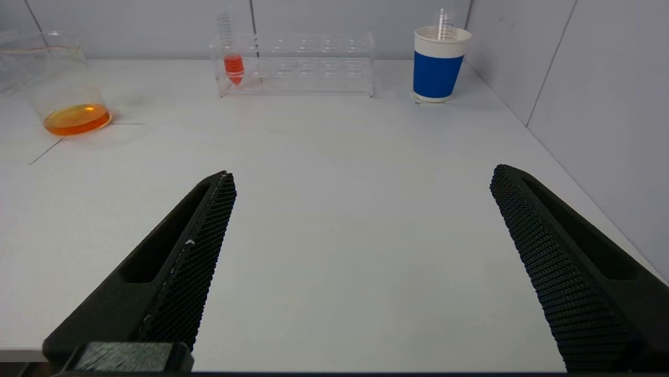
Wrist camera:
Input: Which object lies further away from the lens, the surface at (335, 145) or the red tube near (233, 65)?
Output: Probably the red tube near (233, 65).
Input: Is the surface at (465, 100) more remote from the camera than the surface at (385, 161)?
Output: Yes.
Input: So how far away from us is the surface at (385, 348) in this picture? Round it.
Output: Depth: 8 inches.
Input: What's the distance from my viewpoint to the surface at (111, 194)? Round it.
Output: It's about 13 inches away.
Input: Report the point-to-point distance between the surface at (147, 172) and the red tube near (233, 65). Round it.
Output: It comes to 9 inches.
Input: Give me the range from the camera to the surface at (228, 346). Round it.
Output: It's about 8 inches away.
